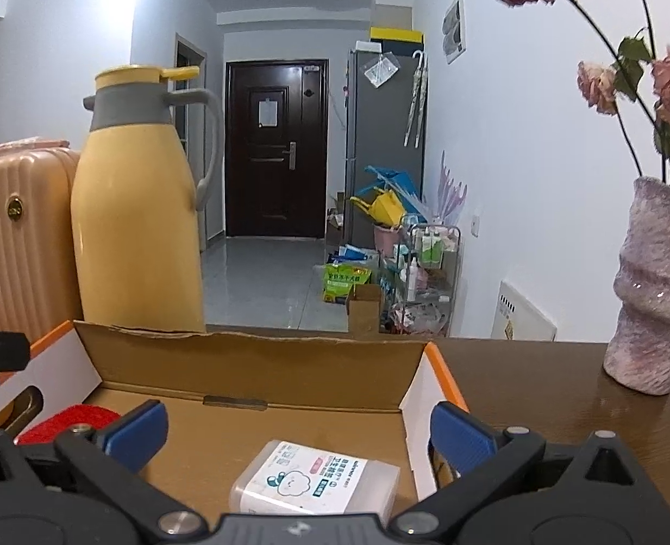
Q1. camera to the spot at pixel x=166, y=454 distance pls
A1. It's roughly 0.27 m from the lens.

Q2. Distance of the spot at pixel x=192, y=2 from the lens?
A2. Approximately 3.08 m.

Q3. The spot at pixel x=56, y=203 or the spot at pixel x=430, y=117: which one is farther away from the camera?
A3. The more distant is the spot at pixel x=430, y=117.

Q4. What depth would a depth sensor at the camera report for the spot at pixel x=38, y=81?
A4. 2.17 m from the camera.

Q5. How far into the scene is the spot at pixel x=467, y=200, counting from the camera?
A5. Looks like 1.85 m.

